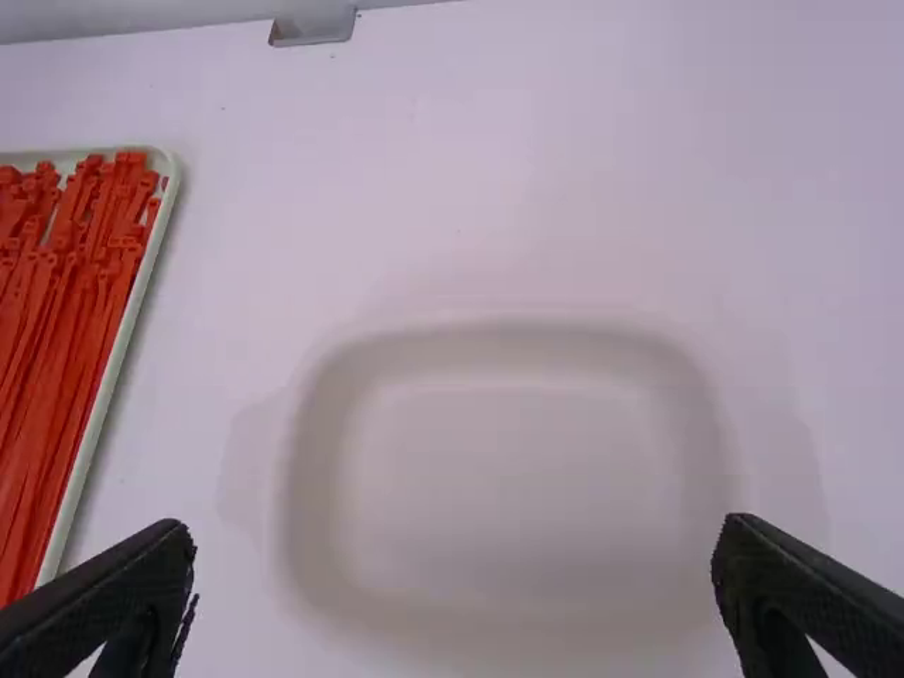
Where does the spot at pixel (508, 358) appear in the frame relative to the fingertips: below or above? Above
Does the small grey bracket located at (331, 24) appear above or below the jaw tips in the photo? Above
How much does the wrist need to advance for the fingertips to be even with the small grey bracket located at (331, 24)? 400 mm
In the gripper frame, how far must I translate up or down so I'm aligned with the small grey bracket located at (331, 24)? 109 mm up
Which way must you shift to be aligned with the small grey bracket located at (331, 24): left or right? Left
